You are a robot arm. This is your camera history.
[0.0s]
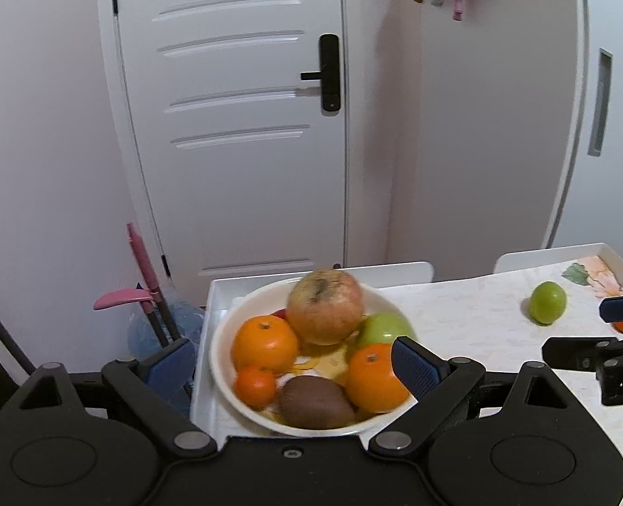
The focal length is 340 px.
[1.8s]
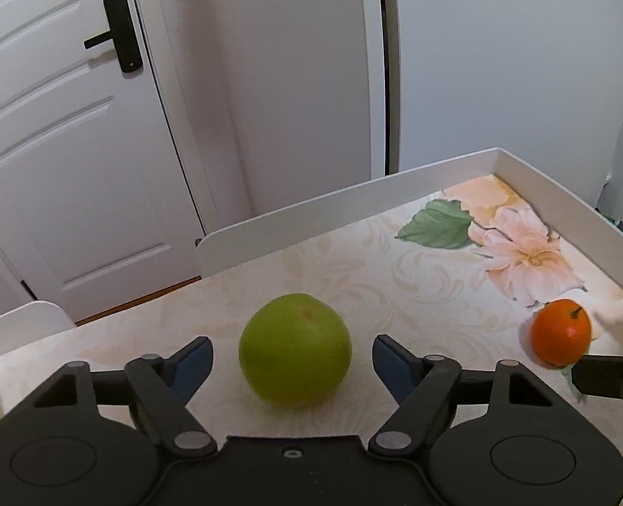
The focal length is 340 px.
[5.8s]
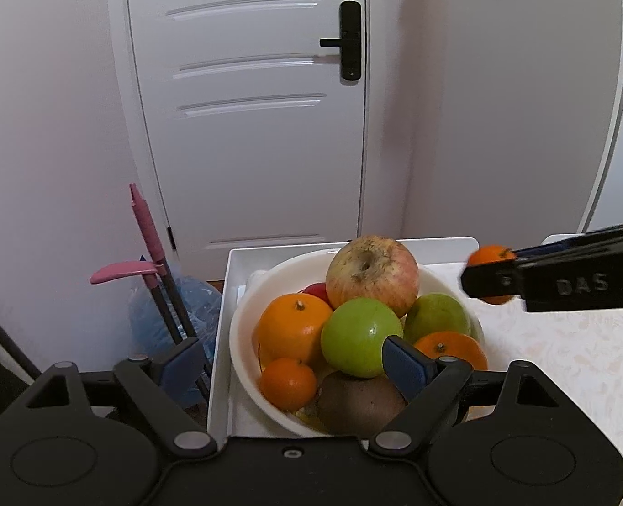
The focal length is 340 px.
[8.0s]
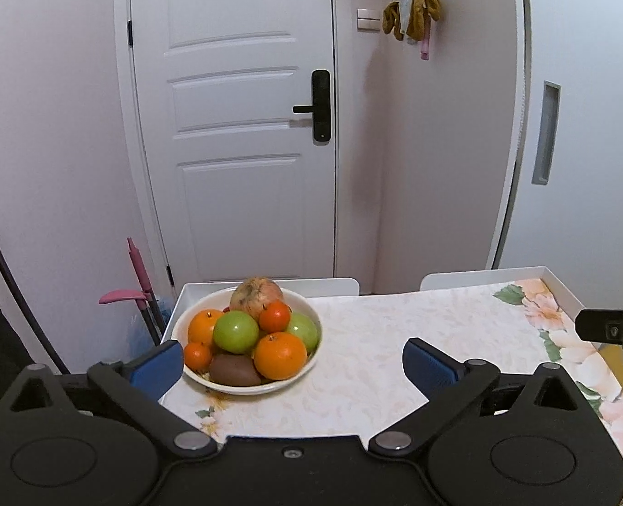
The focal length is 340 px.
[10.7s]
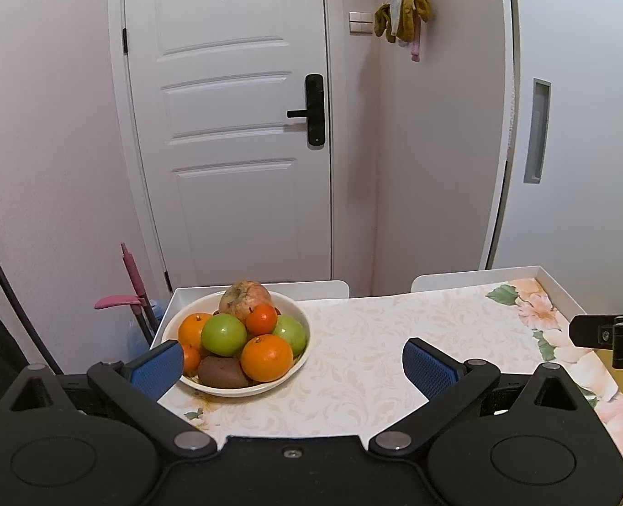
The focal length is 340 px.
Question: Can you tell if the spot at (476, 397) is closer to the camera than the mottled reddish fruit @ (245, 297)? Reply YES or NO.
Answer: YES.

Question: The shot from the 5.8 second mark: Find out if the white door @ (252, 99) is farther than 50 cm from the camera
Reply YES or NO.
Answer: YES.

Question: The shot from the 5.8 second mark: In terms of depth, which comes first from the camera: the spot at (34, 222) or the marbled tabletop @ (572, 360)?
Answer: The nearer one is the marbled tabletop @ (572, 360).

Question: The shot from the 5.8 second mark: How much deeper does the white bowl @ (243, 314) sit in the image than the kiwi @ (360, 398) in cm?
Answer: About 6.6 cm.

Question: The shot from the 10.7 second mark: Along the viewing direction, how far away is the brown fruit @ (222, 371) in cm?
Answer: Maybe 35.3 cm.

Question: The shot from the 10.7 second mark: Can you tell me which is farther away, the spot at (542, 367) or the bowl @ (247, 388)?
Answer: That would be the bowl @ (247, 388).

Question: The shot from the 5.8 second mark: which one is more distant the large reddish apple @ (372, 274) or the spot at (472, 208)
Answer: the spot at (472, 208)

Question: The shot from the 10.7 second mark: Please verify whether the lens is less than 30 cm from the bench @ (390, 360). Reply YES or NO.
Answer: NO.

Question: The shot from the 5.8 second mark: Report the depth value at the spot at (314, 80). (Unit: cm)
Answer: I'd estimate 100.7 cm.

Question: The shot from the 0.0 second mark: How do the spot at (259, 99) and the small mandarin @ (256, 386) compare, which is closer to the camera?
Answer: That would be the small mandarin @ (256, 386).

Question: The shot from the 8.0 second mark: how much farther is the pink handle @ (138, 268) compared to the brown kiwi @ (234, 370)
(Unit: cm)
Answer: by 22.8 cm

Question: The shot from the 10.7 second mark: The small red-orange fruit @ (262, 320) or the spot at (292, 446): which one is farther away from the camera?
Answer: I'd go with the small red-orange fruit @ (262, 320).

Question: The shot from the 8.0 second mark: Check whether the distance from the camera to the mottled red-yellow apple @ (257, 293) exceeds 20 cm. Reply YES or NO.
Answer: YES.

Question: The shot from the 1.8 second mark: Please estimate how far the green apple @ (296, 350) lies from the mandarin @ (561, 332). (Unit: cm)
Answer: I'd say 13.9 cm.

